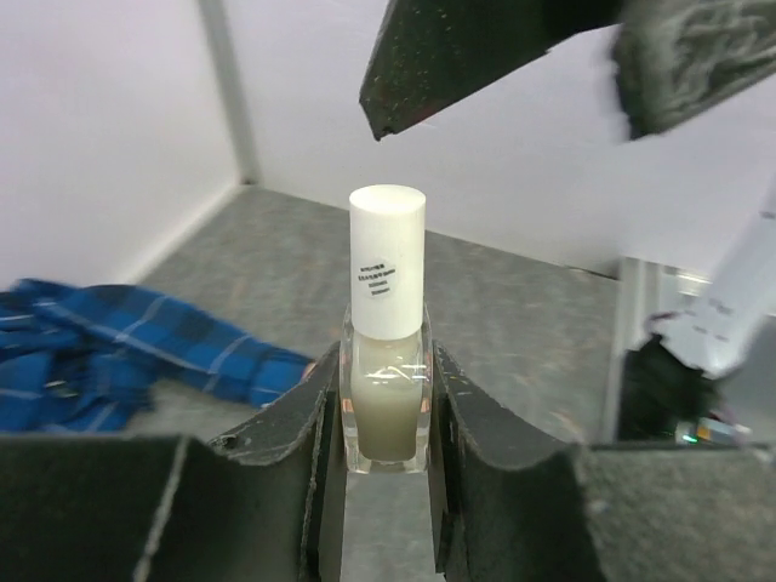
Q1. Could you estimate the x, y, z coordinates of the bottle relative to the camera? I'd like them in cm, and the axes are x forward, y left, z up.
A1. (10.2, 0.2, -0.8)

